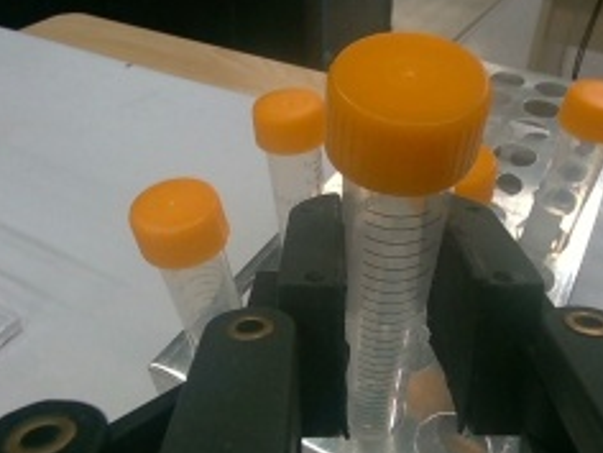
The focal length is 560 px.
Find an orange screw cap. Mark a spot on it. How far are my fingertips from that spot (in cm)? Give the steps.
Where the fingertips would meet: at (390, 290), depth: about 11.2 cm
Orange screw cap: at (290, 108), depth: about 15.5 cm
Forward = object depth - fingertip depth = 15.5 - 11.2 = 4.3 cm
Right of the fingertips: about -2.5 cm
Down from the fingertips: about -4.8 cm
Total distance = sqrt(forward^2 + right^2 + down^2) = sqrt(4.3^2 + (-2.5)^2 + (-4.8)^2) = 6.9 cm
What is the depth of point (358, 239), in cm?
7.9
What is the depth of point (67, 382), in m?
0.236
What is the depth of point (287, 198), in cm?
17.2
